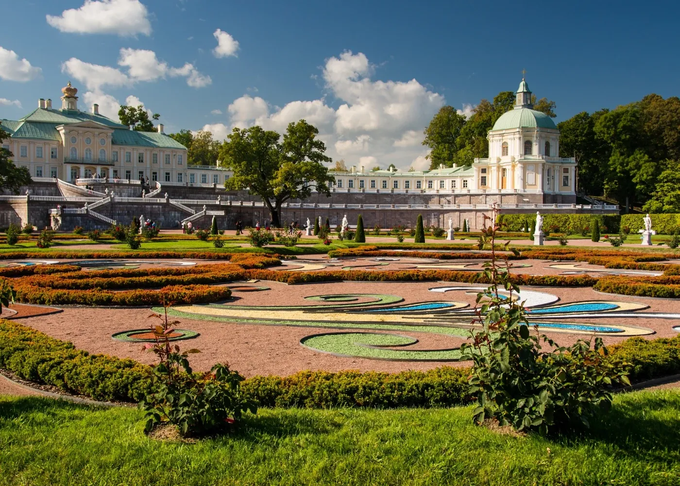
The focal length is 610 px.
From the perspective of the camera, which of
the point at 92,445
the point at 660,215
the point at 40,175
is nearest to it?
the point at 92,445

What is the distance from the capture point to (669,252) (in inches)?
1089

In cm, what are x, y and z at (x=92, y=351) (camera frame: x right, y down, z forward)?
(-371, 163, 911)

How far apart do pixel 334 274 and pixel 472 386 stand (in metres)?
12.8

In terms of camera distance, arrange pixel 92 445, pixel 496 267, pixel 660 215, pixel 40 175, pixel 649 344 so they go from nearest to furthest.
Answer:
pixel 92 445 → pixel 496 267 → pixel 649 344 → pixel 660 215 → pixel 40 175

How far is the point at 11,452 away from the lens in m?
5.09

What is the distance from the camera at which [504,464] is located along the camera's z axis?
499 cm

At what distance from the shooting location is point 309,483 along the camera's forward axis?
471 cm

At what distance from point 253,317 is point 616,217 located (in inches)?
2172

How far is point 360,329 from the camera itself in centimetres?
1080

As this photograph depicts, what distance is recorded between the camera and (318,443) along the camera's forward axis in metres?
5.39

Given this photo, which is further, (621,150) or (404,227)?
(621,150)

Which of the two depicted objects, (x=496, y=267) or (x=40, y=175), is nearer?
(x=496, y=267)

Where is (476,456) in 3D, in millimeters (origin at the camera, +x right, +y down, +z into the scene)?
(1160, 1807, 5148)

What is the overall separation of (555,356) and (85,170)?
7626cm

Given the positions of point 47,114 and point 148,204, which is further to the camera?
point 47,114

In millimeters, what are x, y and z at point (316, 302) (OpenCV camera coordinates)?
(-525, 1342, 13805)

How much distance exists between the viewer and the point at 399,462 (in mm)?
5051

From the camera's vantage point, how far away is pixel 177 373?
5.71 meters

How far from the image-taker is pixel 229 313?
1249 cm

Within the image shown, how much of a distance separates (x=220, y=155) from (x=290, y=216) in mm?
14782

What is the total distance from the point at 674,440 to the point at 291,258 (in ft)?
68.6

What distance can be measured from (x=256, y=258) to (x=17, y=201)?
36.5 meters
